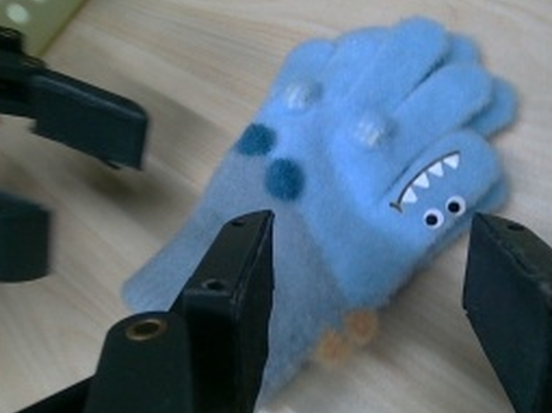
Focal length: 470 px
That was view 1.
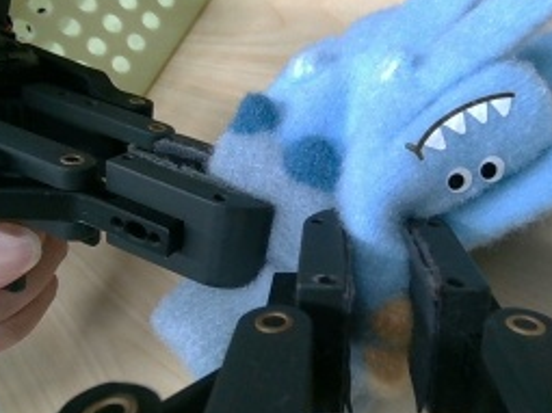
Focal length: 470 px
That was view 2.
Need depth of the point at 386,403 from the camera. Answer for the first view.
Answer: 0.130 m
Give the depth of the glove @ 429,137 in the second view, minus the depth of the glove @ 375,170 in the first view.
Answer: -0.063 m
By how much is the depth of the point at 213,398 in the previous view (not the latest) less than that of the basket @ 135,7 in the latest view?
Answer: 0.191 m
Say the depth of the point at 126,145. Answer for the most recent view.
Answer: 0.155 m
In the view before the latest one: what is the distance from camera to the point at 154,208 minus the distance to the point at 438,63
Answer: 0.044 m
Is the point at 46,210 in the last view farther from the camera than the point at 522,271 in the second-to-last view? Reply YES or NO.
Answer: YES
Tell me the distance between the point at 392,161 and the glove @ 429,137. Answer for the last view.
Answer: 0.008 m
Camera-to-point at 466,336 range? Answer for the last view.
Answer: 0.067 m
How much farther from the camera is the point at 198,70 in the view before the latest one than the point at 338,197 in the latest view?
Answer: 0.123 m
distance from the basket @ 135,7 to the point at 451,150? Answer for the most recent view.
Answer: 0.234 m
